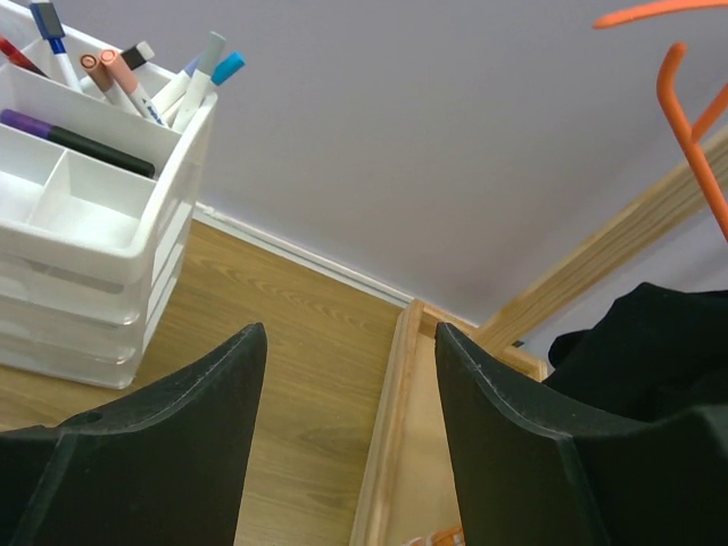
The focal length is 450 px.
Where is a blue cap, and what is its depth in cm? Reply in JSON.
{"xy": [233, 63], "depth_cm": 36.2}
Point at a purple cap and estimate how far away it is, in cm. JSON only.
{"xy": [11, 118], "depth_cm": 32.4}
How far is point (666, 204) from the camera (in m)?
0.435
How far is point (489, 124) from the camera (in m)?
0.506
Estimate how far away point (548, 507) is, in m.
0.060
